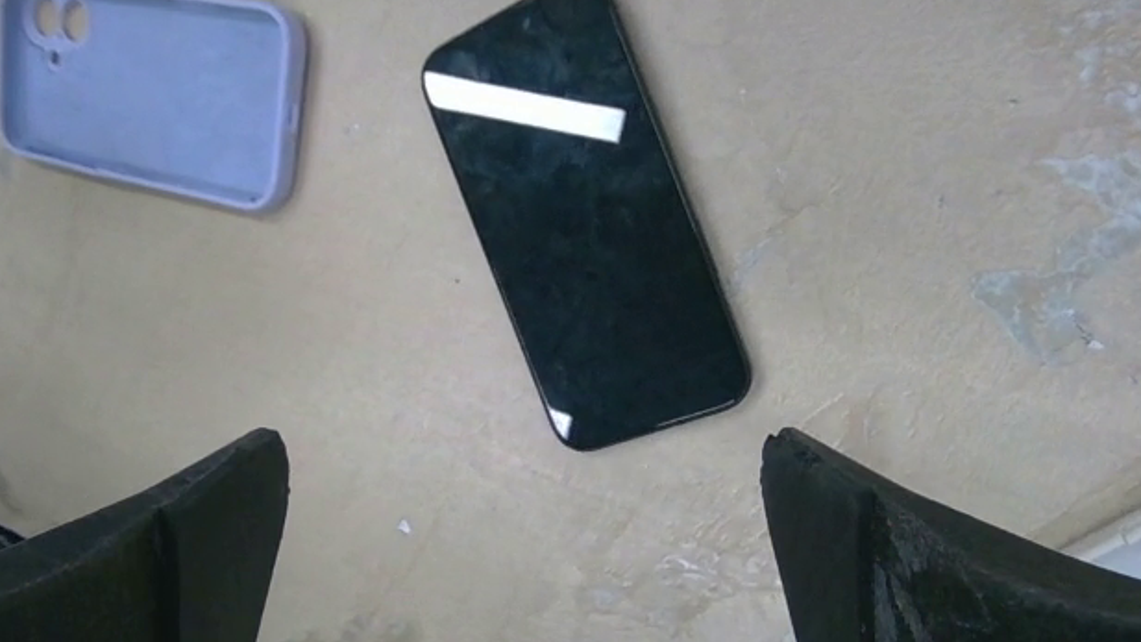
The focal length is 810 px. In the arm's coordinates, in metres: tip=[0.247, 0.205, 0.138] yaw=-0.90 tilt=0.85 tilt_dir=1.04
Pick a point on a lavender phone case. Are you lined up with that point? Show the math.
Lavender phone case: at (150, 100)
Where the gripper would land if lowered straight down: (669, 368)
Error right in the image ≈ -0.215 m
Error up in the image ≈ 0.101 m
Image right, in the arm's axes = (cos(yaw), sin(yaw)) = (cos(-0.90), sin(-0.90)) = (0.622, -0.783)
Image up, in the arm's axes = (-sin(yaw), cos(yaw)) = (0.783, 0.622)
Move = error right × image right + error up × image up = -0.215 × (0.622, -0.783) + 0.101 × (0.783, 0.622) = (-0.055, 0.231) m
New position = tip + move = (0.247, 0.205) + (-0.055, 0.231) = (0.192, 0.436) m
Length of the move = √((-0.055)² + 0.231²) = 0.237 m
Lined up (within 0.02 m)? 0.237 ≥ 0.02, so no
